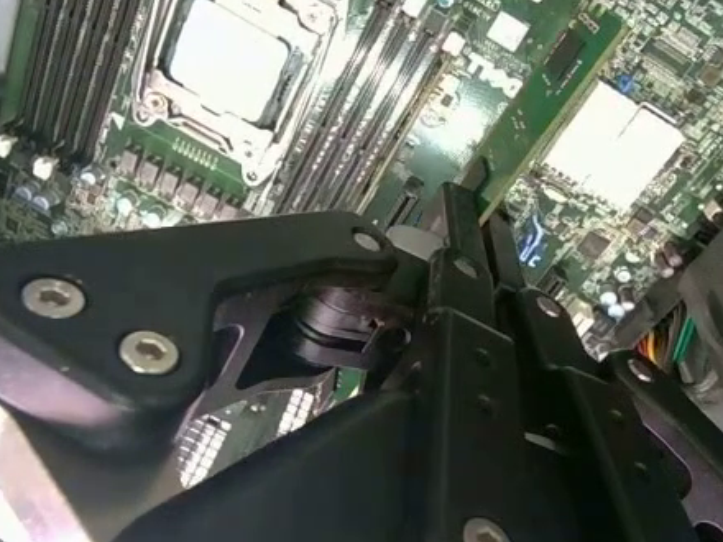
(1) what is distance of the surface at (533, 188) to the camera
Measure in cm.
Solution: 29.1
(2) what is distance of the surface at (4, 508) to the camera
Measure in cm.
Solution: 8.0
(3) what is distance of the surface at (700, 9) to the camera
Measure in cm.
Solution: 24.0
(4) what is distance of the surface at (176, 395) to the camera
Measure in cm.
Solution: 7.1
